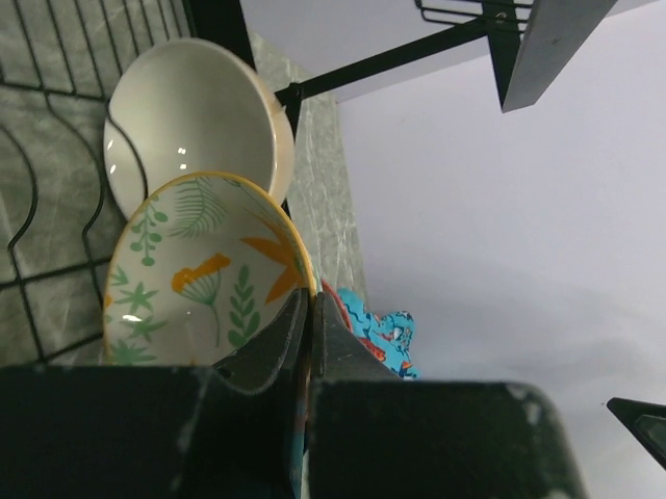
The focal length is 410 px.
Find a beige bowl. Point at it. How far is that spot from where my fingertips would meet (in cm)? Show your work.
Where the fingertips would meet: pixel (315, 300), depth ≈ 14.9 cm
Beige bowl: pixel (193, 114), depth ≈ 24.7 cm
Ahead = object depth - fingertip depth = 24.7 - 14.9 = 9.8 cm
Right of the fingertips ≈ -7.8 cm
Down from the fingertips ≈ -10.1 cm
Distance = √(ahead² + right² + down²) = √(9.8² + (-7.8)² + (-10.1)²) = 16.1 cm
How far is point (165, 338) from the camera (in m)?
0.19
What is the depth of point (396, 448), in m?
0.03
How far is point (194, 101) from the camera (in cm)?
24.1
